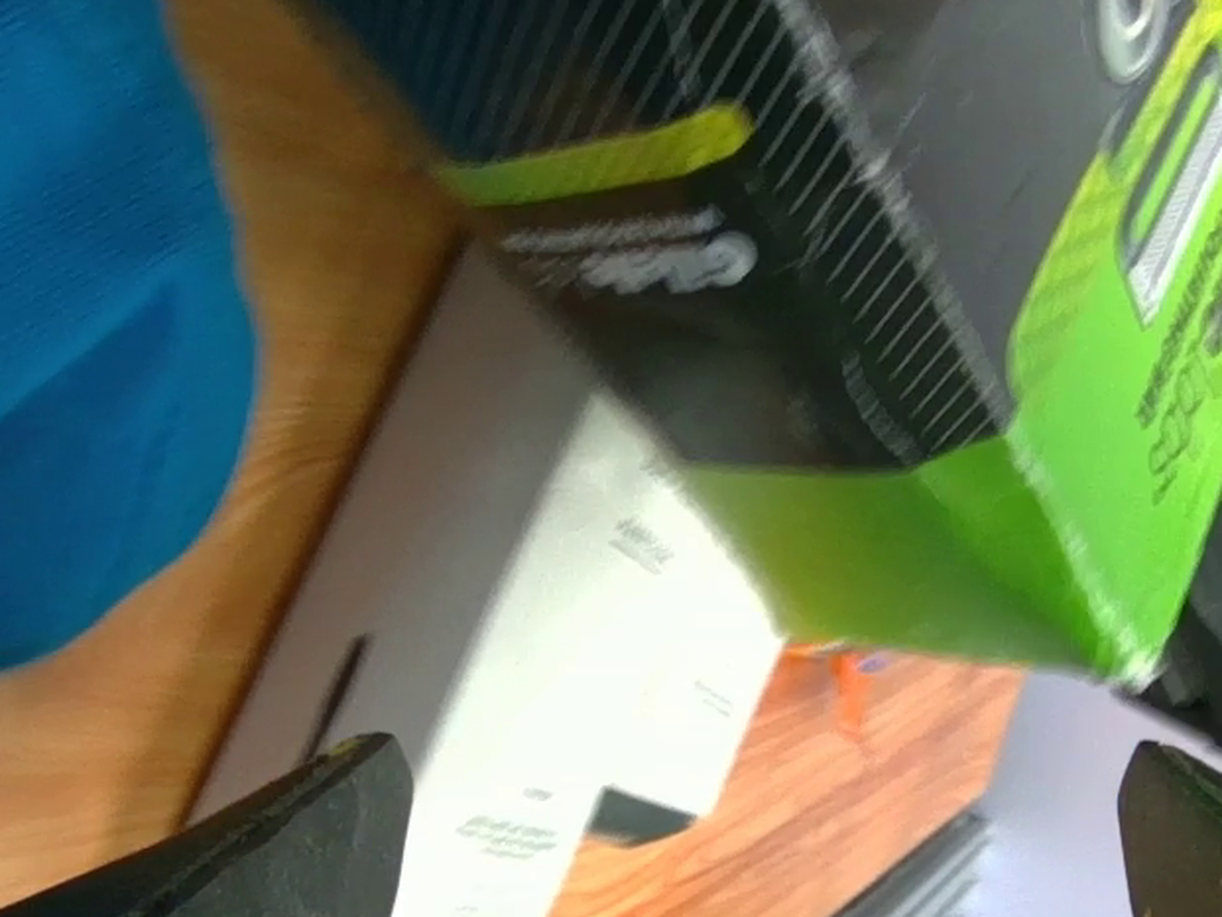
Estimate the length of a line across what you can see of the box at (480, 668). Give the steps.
Physical span ≈ 6.0 cm
Edge pixels: (300, 581), (628, 739)
Span in pixels = √((628 - 300)² + (739 - 581)²) = 364 px
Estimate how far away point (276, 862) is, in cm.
10.9
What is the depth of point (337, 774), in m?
0.13
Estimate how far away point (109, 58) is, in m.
0.12
